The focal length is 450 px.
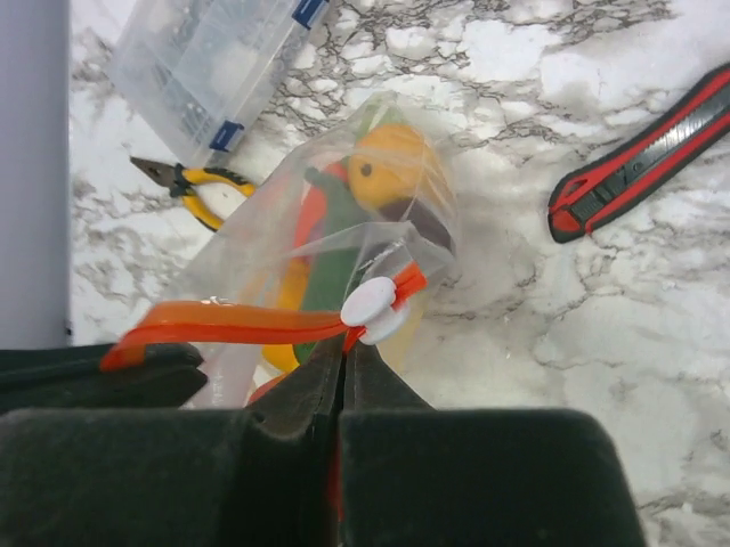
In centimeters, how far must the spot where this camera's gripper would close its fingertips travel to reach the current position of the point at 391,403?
6.9

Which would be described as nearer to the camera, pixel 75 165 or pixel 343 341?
pixel 343 341

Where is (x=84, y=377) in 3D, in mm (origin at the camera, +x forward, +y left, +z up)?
(126, 80, -29)

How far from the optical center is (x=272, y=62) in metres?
0.34

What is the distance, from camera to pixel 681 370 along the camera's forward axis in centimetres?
28.2

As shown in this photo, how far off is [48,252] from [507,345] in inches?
21.22

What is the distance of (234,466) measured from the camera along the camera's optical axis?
0.04m

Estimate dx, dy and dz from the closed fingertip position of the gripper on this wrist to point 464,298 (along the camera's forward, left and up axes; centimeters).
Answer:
(18.4, -7.8, 0.3)

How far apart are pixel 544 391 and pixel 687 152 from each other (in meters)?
0.18

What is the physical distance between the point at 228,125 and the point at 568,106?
251 mm

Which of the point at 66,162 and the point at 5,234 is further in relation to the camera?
the point at 66,162

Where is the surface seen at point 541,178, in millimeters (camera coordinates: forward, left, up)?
(303, -118, 66)

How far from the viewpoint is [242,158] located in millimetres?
399

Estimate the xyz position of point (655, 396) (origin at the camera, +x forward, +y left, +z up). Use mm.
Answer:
(290, -188, -79)

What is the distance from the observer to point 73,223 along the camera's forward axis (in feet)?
1.65

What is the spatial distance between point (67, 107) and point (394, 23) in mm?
424

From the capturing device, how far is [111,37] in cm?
44.8

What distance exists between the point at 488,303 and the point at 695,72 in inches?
7.39

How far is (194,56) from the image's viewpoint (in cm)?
36.3

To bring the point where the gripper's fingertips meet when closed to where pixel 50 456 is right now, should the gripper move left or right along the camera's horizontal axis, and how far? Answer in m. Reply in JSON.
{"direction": "left", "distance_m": 0.017}

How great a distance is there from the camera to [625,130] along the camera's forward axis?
0.28 meters

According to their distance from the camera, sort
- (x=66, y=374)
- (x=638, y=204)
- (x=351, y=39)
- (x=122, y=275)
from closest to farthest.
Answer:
(x=66, y=374) < (x=638, y=204) < (x=351, y=39) < (x=122, y=275)

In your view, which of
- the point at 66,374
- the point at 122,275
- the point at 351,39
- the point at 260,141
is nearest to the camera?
the point at 66,374

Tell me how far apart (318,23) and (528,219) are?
227 mm

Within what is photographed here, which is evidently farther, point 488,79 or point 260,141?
point 260,141

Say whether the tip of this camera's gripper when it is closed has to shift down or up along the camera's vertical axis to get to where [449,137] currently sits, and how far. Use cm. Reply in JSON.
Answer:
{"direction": "up", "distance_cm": 12.0}

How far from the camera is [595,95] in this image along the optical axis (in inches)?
11.19
